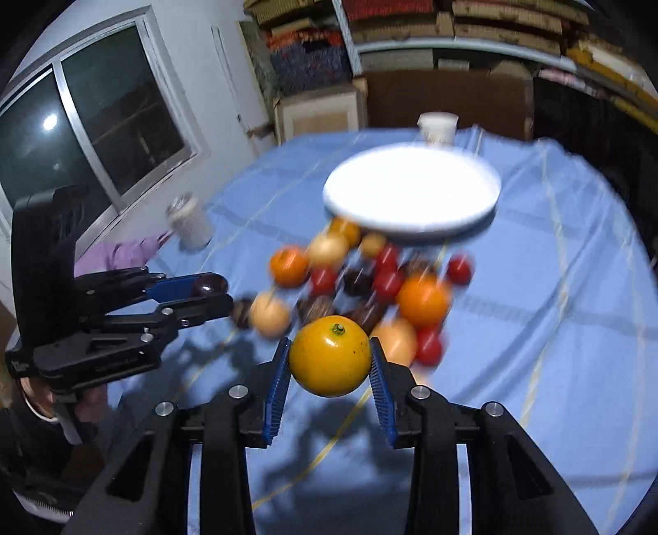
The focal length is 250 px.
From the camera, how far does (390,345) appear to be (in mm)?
181

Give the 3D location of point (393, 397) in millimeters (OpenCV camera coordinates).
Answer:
(21, 38, 75)

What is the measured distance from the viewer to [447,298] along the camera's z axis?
0.19 m

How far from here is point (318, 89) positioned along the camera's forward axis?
1159 mm

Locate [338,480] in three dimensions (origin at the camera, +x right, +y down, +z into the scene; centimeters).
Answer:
(0.6, 15.1, 14.7)

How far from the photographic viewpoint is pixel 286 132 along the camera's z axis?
141.2cm

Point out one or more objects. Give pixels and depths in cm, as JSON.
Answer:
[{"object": "yellow-orange fruit", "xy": [329, 356], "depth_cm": 9.9}]

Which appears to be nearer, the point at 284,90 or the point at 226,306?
the point at 226,306

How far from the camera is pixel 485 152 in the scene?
40.5 cm

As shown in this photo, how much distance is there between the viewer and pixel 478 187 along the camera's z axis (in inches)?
12.09

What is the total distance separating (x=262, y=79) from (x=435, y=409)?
6.067ft

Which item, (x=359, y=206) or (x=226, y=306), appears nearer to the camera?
(x=226, y=306)

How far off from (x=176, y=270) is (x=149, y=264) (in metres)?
0.12

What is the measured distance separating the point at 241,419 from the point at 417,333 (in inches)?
6.36

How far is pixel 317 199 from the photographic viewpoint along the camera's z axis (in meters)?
0.41

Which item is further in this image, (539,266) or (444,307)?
(539,266)

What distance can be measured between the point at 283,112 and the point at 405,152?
4.368 feet

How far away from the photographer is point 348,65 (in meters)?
1.04
